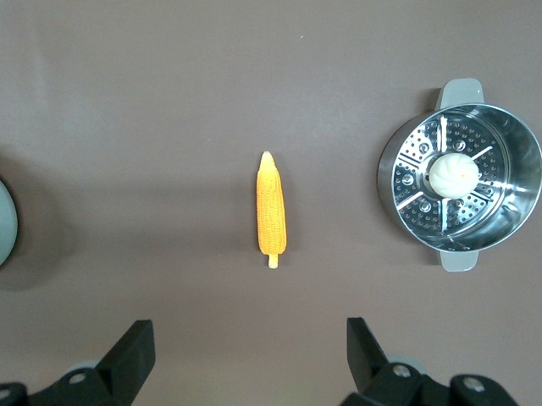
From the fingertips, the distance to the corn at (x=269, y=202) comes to 40 cm.
